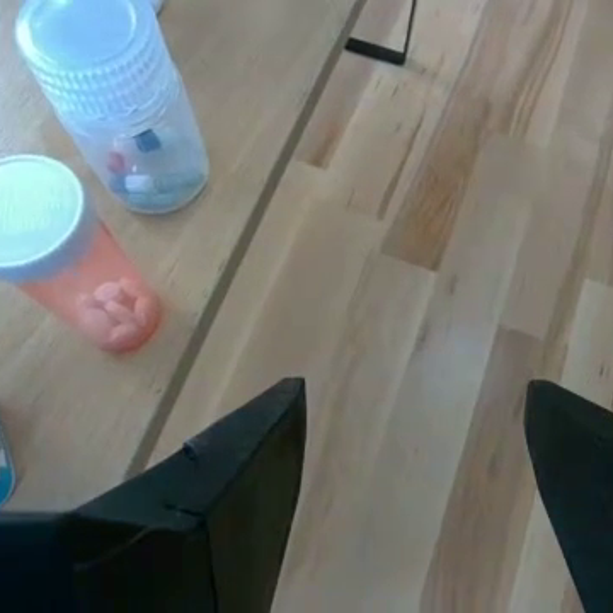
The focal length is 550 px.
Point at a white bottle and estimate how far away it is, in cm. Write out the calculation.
Location: (91, 43)
Endpoints: (62, 121), (177, 75)
Apparent span = sqrt((177 - 62)**2 + (121 - 75)**2) = 124 px
Real span ~ 3.2 cm
Distance from the camera = focal length * real span / apparent span = 550 * 3.2 / 124 = 14.2 cm
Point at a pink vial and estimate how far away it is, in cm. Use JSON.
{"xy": [26, 230], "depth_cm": 11.1}
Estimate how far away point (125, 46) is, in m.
0.13
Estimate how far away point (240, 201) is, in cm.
18.4
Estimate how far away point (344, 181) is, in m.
0.36
